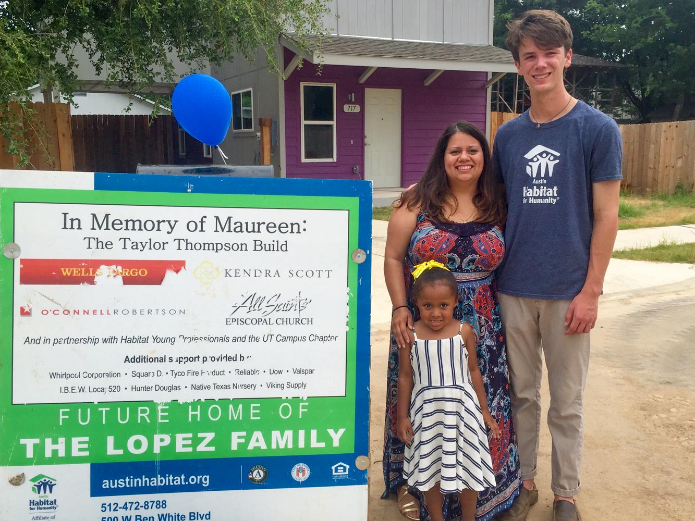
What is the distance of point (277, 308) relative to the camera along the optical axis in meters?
2.21

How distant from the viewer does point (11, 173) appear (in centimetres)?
199

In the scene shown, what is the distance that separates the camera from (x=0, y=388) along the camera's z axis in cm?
203

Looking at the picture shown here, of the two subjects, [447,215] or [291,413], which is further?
[447,215]

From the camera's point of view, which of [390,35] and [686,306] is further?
[390,35]

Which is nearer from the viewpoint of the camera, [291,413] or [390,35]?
[291,413]

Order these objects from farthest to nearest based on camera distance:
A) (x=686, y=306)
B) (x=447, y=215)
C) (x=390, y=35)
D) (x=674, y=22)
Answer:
(x=674, y=22) > (x=390, y=35) > (x=686, y=306) > (x=447, y=215)

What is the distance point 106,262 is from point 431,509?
5.44 ft

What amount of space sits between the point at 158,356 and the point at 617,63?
3127 cm

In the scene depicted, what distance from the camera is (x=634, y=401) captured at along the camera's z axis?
4.26 meters

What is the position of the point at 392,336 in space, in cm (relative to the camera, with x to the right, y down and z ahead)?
(20, 34, 290)

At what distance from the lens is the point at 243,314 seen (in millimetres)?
2193

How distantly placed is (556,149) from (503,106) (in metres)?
28.7

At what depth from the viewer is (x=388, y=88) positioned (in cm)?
1490

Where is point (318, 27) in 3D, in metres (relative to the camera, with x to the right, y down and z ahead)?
(-0.49, -3.90, 10.81)

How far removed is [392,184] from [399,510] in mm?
12809

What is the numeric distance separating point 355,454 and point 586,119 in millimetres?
1639

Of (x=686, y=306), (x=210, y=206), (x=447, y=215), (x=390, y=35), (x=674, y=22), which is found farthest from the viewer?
(x=674, y=22)

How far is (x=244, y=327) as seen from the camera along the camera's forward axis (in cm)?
219

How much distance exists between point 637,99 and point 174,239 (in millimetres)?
33959

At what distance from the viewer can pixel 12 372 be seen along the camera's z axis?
2.05m

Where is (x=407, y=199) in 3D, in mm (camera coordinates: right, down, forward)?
(269, -273, 2871)

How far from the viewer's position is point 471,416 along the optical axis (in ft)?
8.56
